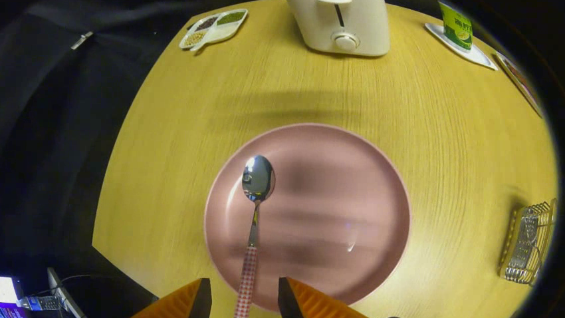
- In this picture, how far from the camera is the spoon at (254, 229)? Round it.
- about 22 cm
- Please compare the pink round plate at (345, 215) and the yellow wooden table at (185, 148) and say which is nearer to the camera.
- the pink round plate
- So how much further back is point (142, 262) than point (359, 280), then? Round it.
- about 9 cm
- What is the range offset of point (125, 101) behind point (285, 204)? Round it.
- about 41 cm
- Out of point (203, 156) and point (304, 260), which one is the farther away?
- point (203, 156)
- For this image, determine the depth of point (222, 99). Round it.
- about 33 cm
